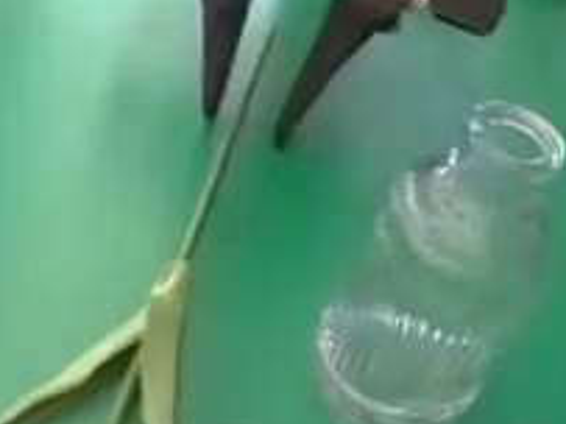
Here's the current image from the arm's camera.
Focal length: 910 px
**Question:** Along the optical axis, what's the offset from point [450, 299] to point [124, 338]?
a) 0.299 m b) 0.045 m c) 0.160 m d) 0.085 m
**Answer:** b)

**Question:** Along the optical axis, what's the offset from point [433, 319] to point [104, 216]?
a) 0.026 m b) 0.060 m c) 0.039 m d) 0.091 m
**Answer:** d)

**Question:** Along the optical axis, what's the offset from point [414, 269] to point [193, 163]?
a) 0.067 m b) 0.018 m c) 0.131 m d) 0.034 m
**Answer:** c)

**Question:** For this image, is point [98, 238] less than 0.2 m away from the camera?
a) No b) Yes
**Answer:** a)

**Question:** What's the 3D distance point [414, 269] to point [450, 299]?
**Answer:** 0.015 m

